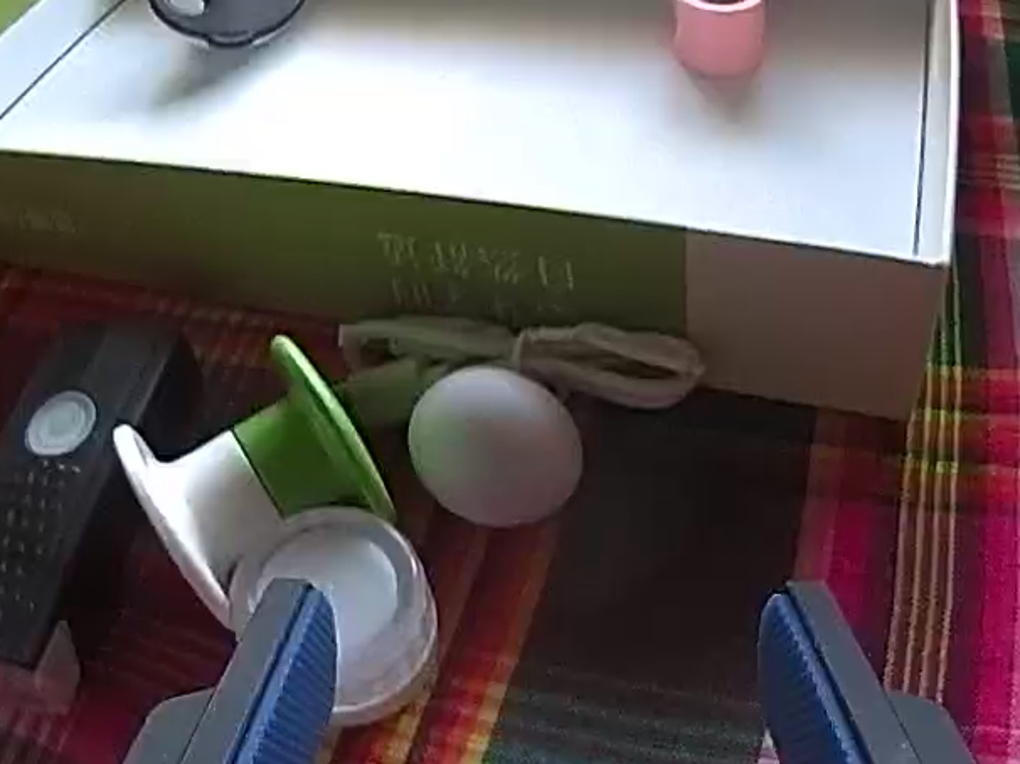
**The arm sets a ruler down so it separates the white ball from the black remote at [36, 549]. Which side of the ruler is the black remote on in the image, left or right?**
left

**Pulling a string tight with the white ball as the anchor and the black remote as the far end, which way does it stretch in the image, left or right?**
left

